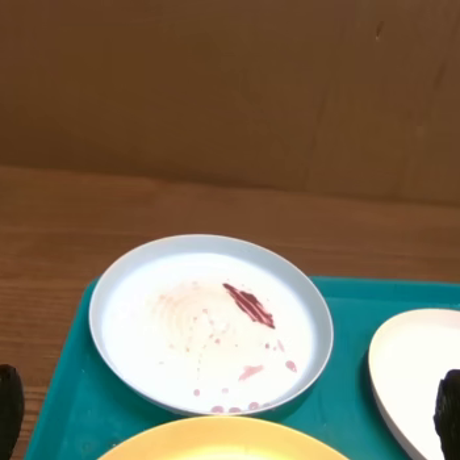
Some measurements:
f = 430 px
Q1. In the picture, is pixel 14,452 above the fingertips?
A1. No

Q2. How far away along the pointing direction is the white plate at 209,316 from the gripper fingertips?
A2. 8 in

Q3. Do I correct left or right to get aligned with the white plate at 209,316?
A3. Left

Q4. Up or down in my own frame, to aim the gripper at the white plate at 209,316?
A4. Down

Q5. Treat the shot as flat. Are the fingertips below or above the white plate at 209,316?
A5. Below

